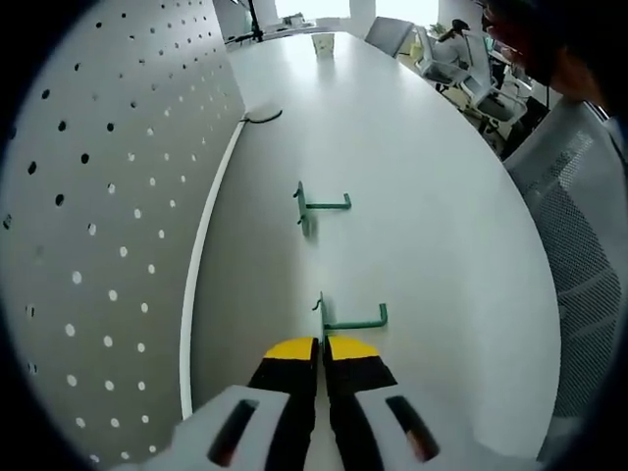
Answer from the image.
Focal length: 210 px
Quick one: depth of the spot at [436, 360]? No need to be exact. approximately 10 centimetres
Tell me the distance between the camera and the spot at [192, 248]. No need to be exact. approximately 15 centimetres
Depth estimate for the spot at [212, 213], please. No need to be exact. approximately 18 centimetres
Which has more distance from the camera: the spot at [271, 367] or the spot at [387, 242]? the spot at [387, 242]
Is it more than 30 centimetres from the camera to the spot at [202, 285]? no
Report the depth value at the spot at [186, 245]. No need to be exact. approximately 14 centimetres
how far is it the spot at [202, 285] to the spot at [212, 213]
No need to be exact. approximately 7 centimetres
